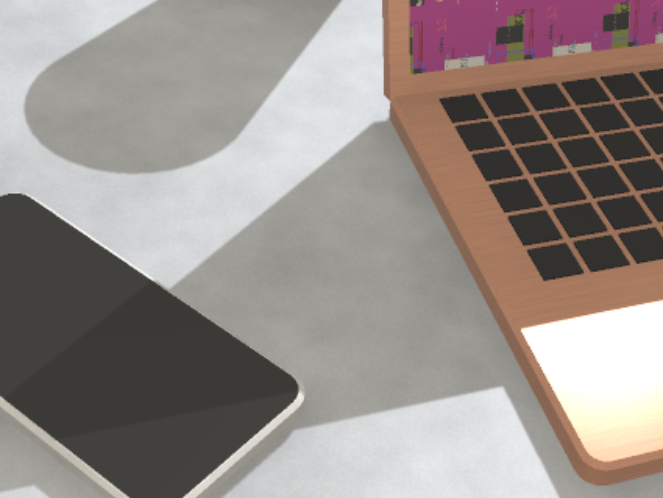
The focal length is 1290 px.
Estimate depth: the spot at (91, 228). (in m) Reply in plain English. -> 0.491 m, roughly.
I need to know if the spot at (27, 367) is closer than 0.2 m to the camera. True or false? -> False
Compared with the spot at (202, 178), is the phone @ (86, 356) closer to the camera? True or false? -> True
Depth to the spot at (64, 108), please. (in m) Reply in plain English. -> Roughly 0.543 m from the viewpoint.
